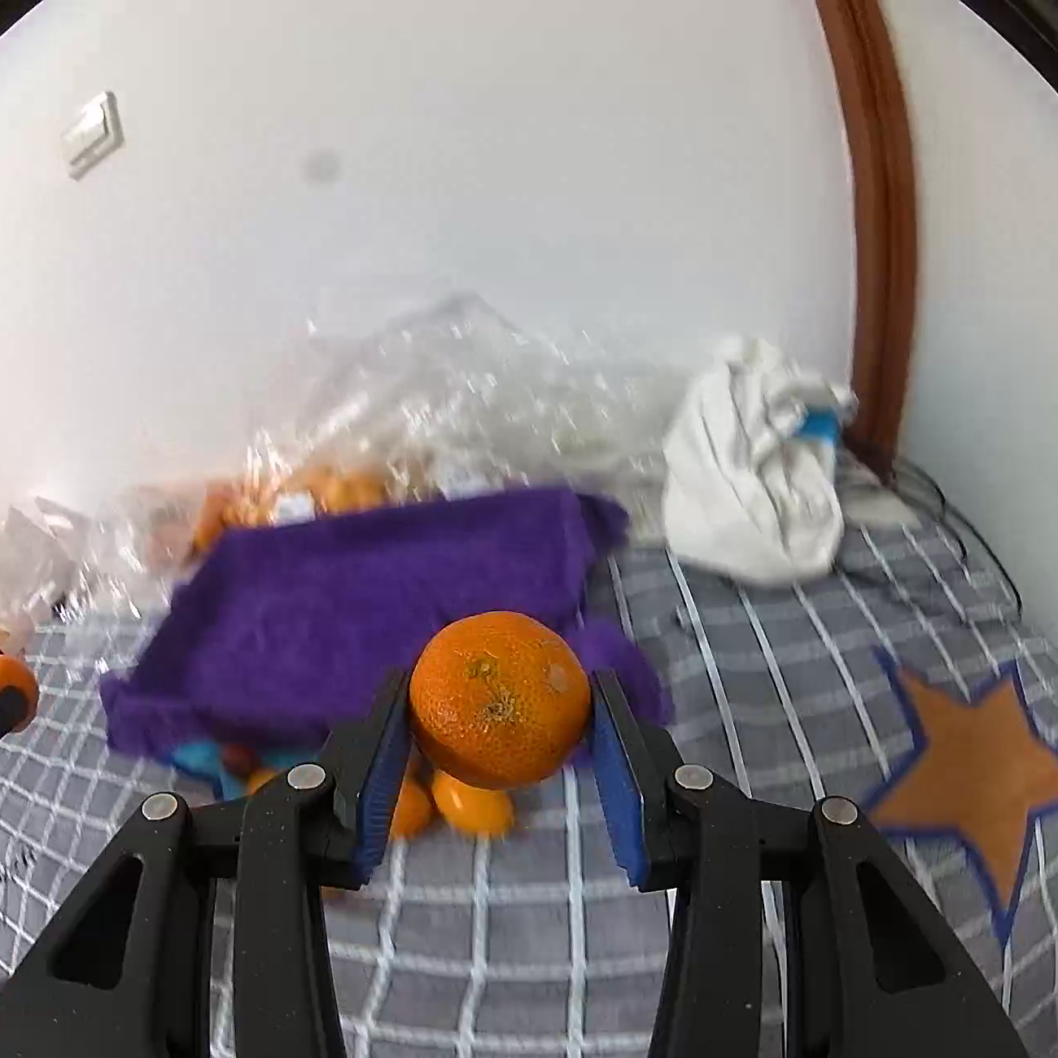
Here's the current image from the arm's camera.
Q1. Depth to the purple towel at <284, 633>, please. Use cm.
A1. 36.0 centimetres

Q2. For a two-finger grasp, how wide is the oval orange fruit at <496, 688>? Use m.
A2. 0.038 metres

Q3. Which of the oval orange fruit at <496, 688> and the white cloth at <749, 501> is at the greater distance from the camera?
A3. the white cloth

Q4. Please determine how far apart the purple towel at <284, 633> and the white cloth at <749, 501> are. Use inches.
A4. 13.6 inches

